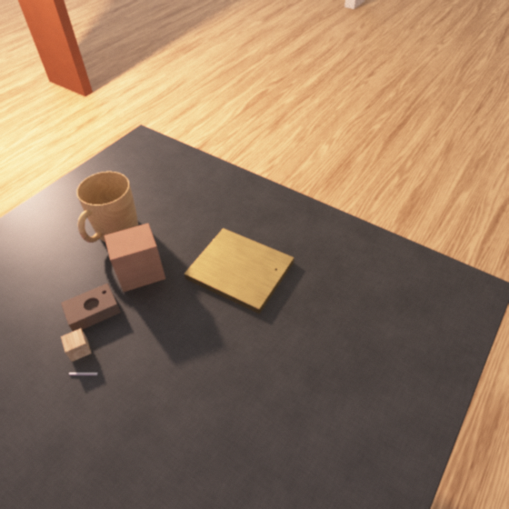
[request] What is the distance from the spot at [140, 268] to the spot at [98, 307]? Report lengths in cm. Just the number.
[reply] 8.0
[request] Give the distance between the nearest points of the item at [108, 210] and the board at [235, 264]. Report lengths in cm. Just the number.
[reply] 13.1
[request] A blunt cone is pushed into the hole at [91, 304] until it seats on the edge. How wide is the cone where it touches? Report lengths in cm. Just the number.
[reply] 2.2
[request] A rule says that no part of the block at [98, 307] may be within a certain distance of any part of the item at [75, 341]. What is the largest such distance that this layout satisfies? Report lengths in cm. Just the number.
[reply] 1.7
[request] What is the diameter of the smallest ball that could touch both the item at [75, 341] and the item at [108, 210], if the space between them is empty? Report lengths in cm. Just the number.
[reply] 15.7
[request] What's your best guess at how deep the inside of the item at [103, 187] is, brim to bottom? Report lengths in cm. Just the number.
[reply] 8.4
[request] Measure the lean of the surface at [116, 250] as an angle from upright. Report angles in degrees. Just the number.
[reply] 90
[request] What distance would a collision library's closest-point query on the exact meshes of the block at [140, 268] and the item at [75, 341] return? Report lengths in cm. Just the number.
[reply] 8.7
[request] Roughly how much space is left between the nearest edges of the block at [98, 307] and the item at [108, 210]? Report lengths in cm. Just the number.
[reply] 8.8
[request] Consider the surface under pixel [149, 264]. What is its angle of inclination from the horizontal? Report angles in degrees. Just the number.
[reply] 90
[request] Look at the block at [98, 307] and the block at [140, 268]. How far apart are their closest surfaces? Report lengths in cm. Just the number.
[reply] 1.5
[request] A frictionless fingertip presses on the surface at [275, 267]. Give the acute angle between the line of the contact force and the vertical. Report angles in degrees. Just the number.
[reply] 0
